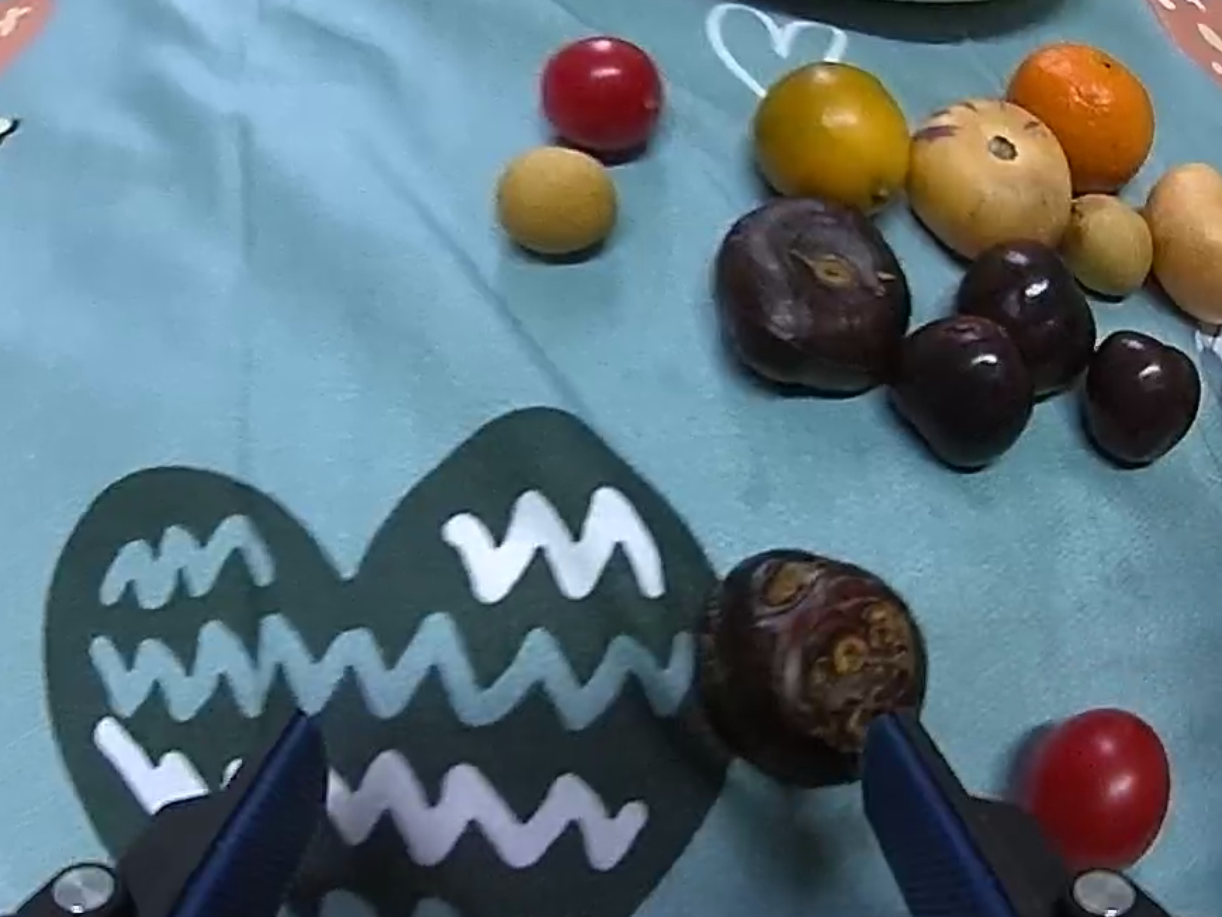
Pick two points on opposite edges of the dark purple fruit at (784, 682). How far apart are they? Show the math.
Actual span ≈ 3.8 cm
Edges: (727, 743), (879, 581)
Apparent span = √((879 − 727)² + (743 − 581)²) = 222 px
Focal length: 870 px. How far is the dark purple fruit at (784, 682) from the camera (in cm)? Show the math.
Distance = focal length × actual span ÷ apparent span = 870 × 3.8 ÷ 222 = 14.9 cm
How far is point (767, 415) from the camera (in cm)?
17.8
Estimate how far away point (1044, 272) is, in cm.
16.8
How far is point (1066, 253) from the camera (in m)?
0.193
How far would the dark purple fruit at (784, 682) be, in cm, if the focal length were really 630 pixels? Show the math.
Distance = focal length × actual span ÷ apparent span = 630 × 3.8 ÷ 222 = 10.8 cm
